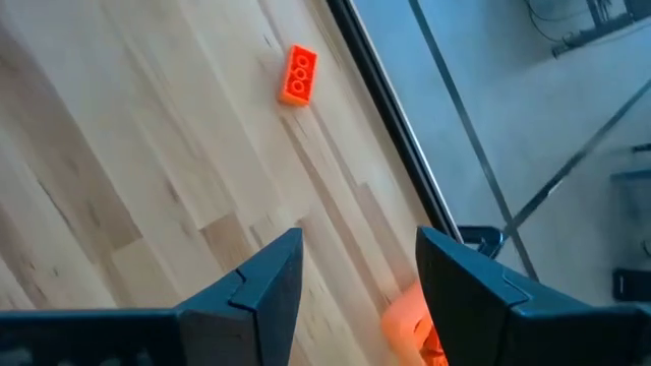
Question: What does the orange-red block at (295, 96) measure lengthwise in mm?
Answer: Best guess, 68 mm.

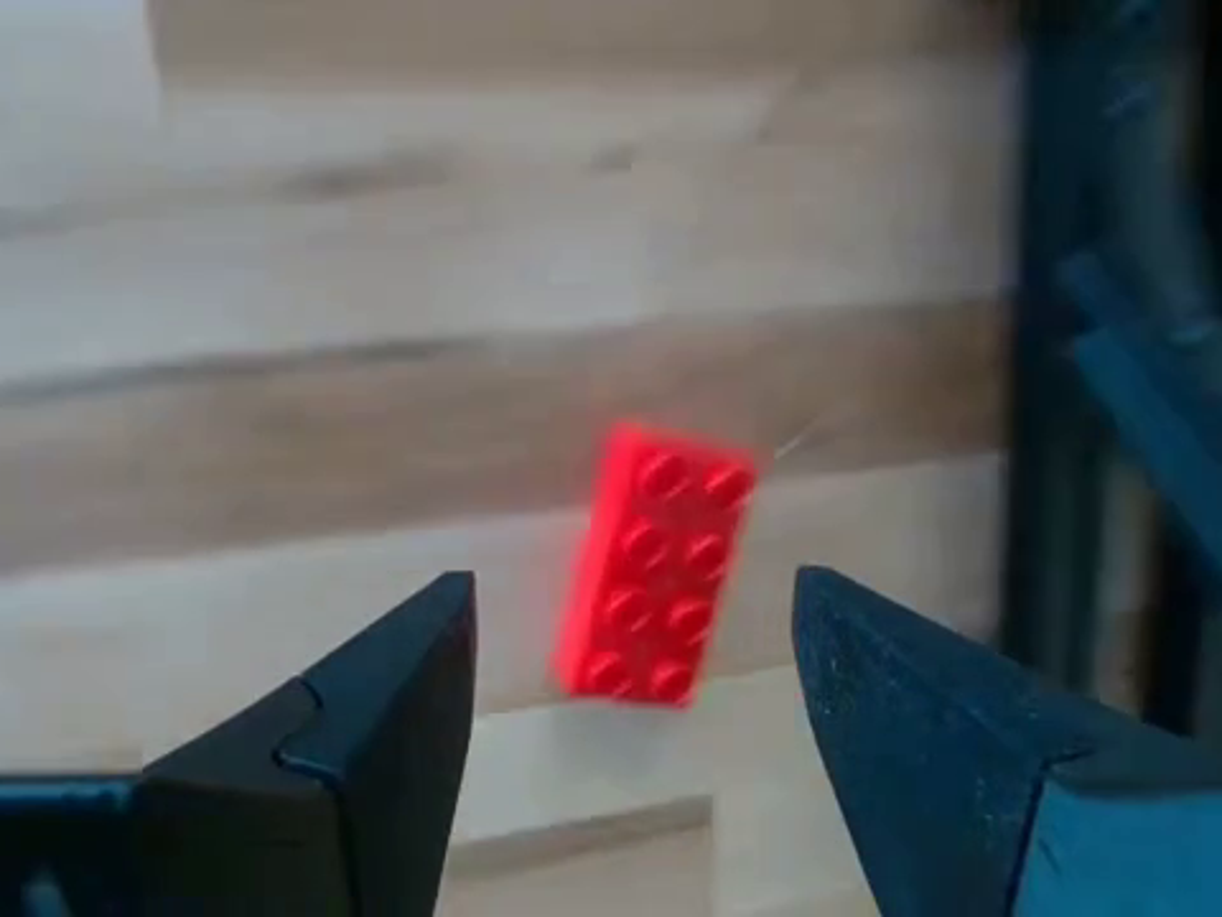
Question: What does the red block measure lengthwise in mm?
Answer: Best guess, 64 mm.

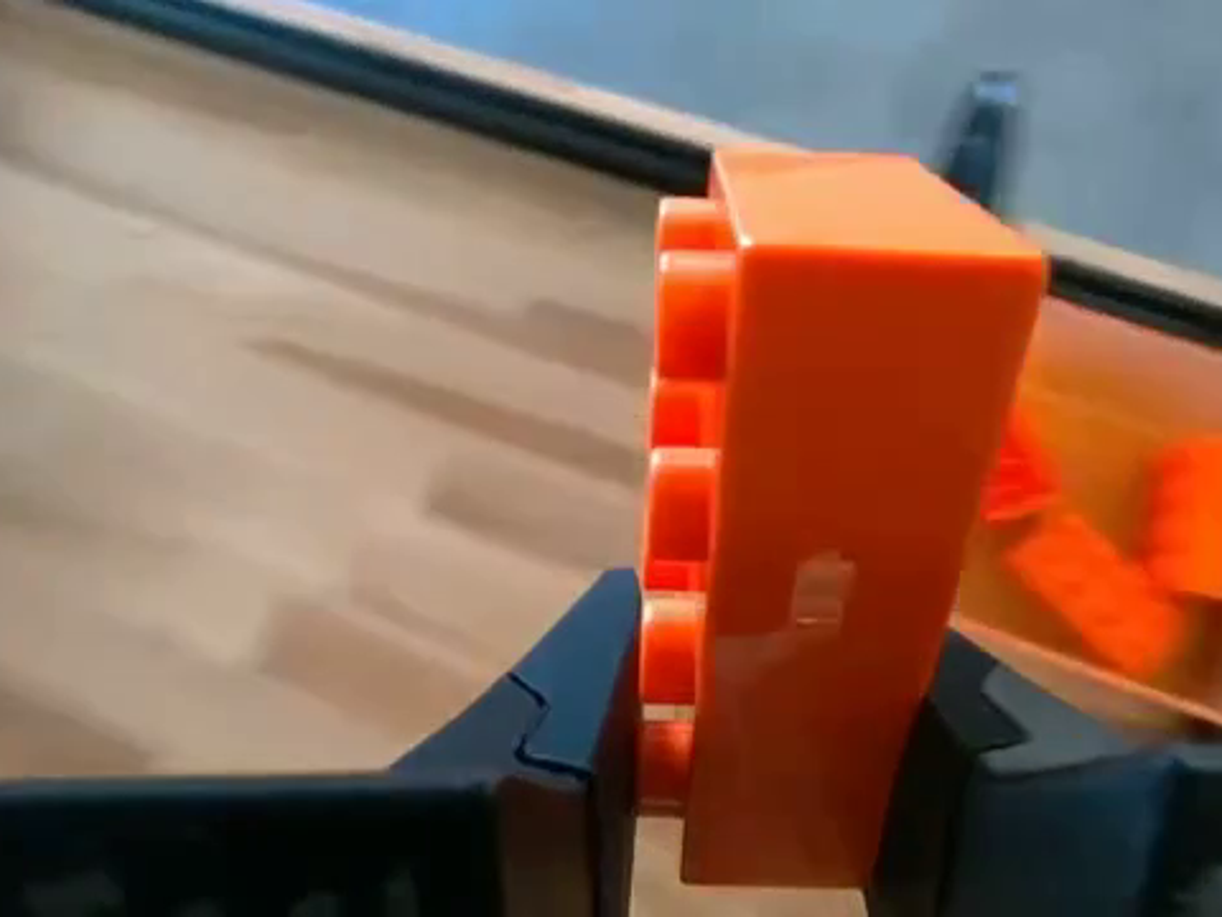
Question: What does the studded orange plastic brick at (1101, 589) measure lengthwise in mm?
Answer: Best guess, 70 mm.

